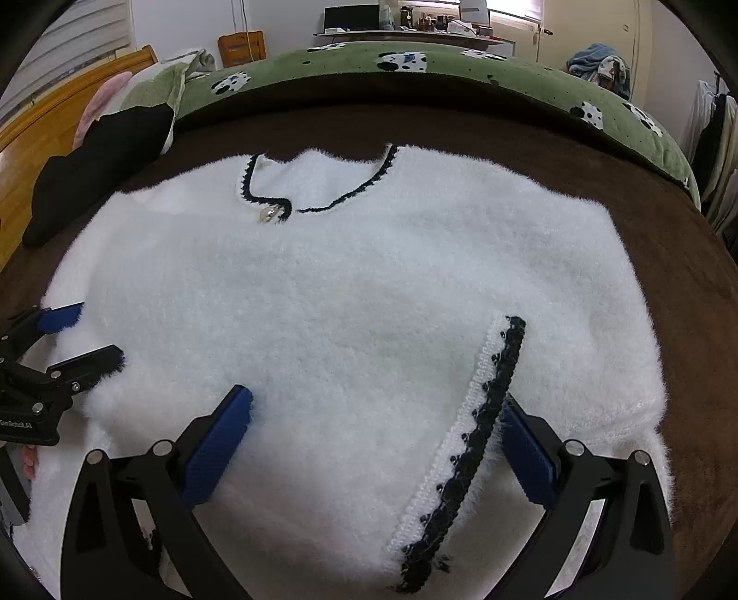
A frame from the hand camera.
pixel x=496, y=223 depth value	0.153 m
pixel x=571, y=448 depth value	0.059 m
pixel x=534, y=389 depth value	0.103 m
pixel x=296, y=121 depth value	0.402 m
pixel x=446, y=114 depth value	0.397 m
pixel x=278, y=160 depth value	0.294 m
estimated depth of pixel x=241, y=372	0.111 m
